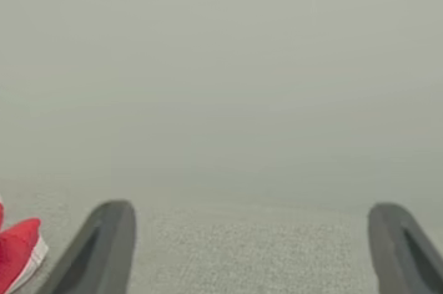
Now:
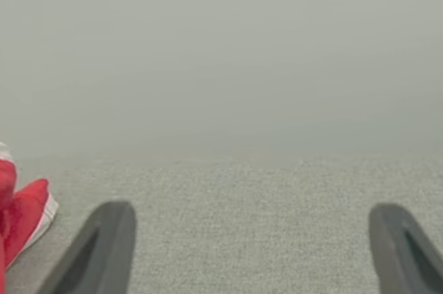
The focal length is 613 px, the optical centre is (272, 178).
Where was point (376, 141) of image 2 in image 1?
[396, 198]
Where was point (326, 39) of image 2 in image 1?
[356, 87]
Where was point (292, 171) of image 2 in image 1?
[308, 237]
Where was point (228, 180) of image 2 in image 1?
[237, 239]
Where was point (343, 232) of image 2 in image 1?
out of view
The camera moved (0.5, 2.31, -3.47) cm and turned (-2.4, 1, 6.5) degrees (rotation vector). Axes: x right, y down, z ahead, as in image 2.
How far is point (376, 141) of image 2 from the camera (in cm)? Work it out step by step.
Match in image 1: (396, 198)
Lens distortion: small
With the camera's turn undone = (396, 198) rotated by (2.4, -1, -6.5) degrees = (385, 159)
Disparity in y = 159 − 141 = 18 px
Pixels from centre = 159 − 178 = -19 px
Depth = (focal length × move down − pixels from centre × move ahead) ÷ disparity = (613 × 2.31 − (-19) × (-3.47)) ÷ 18 = (1416.03 − 65.93) ÷ 18 = 1350.1 ÷ 18 = 75.0 cm
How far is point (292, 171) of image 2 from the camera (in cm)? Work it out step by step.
Match in image 1: (308, 237)
Lens distortion: small
With the camera's turn undone = (308, 237) rotated by (2.4, -1, -6.5) degrees = (302, 207)
Disparity in y = 207 − 171 = 36 px
Pixels from centre = 207 − 178 = 29 px
Depth = (focal length × move down − pixels from centre × move ahead) ÷ disparity = (613 × 2.31 − 29 × (-3.47)) ÷ 36 = (1416.03 − (-100.63)) ÷ 36 = 1516.66 ÷ 36 = 42.1 cm
